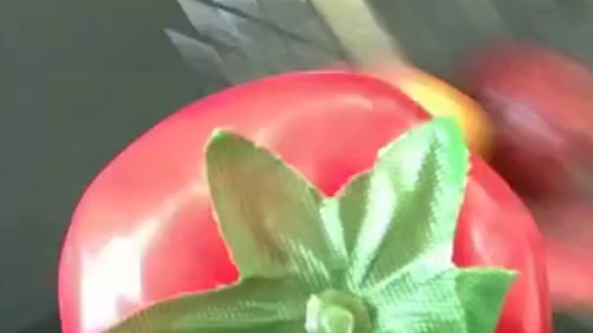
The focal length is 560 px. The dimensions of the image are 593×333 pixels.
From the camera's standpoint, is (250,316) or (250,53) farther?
(250,53)

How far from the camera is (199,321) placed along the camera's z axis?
60 millimetres

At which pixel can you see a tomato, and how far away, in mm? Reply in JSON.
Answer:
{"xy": [308, 308], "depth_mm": 64}

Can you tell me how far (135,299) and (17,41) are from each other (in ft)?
0.72

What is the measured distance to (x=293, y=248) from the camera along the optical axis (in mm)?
65

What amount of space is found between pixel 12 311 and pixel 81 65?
11.5 cm

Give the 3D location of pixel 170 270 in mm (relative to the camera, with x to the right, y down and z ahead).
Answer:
(-15, 12, 63)

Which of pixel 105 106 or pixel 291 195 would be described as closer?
pixel 291 195

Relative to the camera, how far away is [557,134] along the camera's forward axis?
0.912 feet

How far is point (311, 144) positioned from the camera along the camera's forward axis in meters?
0.07

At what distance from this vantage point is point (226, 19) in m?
0.31

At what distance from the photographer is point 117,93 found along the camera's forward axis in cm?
25.5

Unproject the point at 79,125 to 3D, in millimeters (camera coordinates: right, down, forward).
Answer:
(-97, -18, 239)

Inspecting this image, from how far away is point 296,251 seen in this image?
0.07 metres

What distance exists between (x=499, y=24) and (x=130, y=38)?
0.886ft

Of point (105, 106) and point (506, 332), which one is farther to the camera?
point (105, 106)

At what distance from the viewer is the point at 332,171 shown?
2.76 inches

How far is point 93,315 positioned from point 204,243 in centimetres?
1.6
